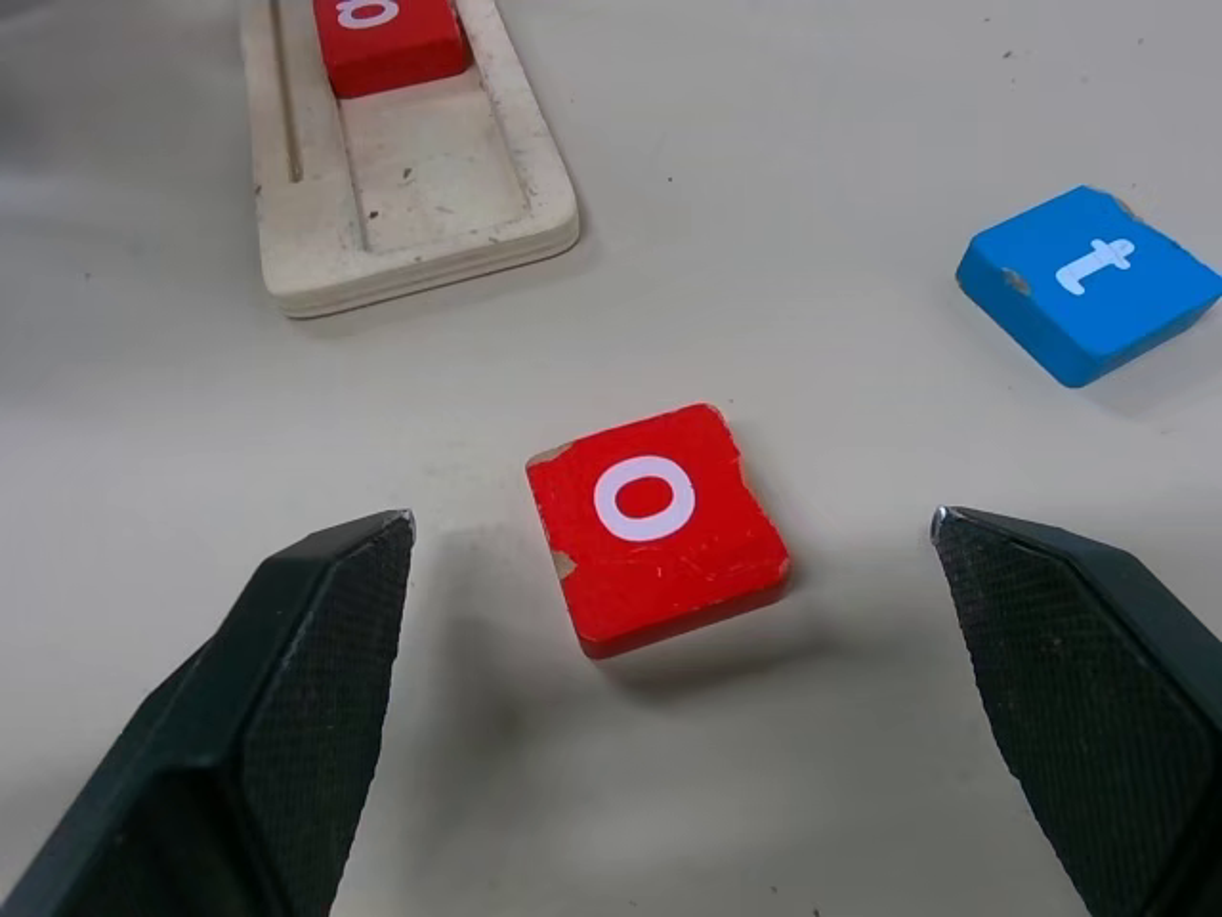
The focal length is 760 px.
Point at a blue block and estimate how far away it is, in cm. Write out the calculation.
Pixel: (1083, 281)
Opposite edges: (1019, 214), (1156, 345)
Span in pixels = √((1156 − 1019)² + (345 − 214)²) = 190 px
Real span ≈ 3.1 cm
Distance = focal length × real span ÷ span in pixels = 760 × 3.1 ÷ 190 = 12.4 cm
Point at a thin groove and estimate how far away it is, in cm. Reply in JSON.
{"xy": [294, 167], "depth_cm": 16.1}
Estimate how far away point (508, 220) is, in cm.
14.5
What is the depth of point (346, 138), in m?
0.168
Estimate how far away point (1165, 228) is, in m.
0.140
